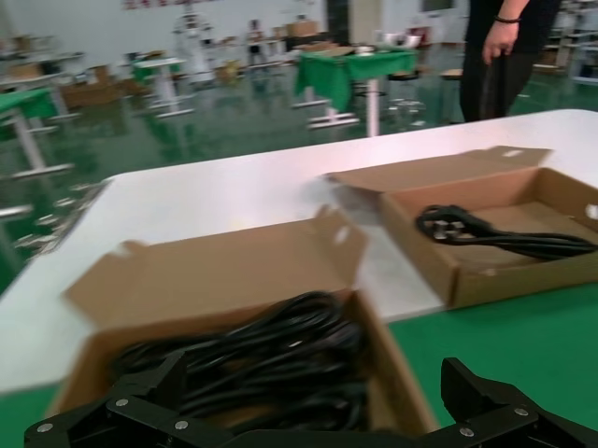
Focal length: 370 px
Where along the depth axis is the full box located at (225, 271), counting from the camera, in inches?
approx. 15.7 in
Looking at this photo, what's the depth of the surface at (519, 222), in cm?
approx. 45.7 cm
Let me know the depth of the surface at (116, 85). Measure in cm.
approx. 553.9 cm
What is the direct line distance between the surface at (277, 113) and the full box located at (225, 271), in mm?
approx. 4082 mm
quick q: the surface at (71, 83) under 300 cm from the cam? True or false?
false
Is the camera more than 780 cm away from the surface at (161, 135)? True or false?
false
